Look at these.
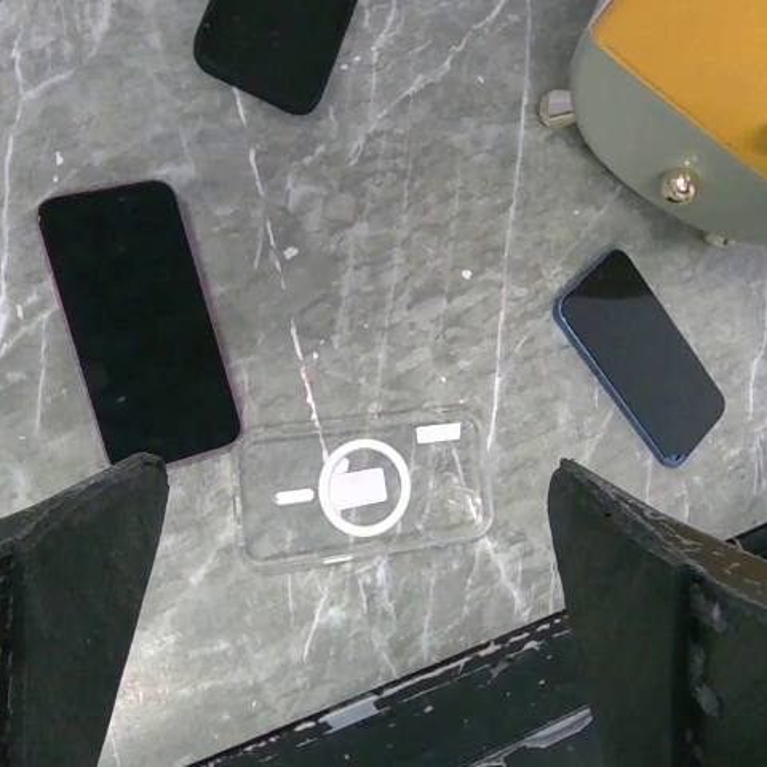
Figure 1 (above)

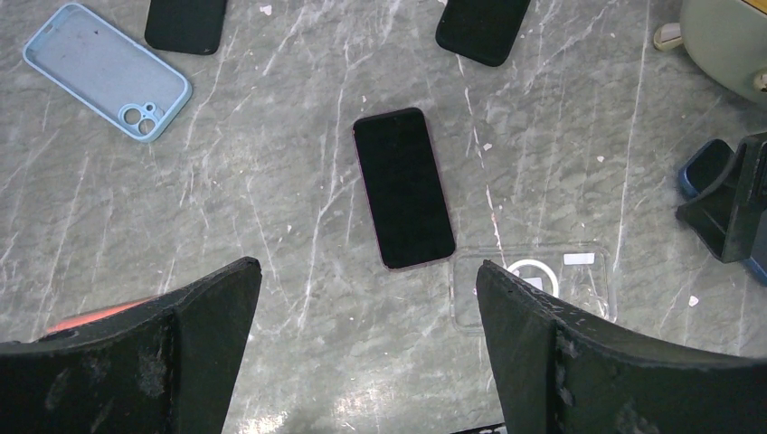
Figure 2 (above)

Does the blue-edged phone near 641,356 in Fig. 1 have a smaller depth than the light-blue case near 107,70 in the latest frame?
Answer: No
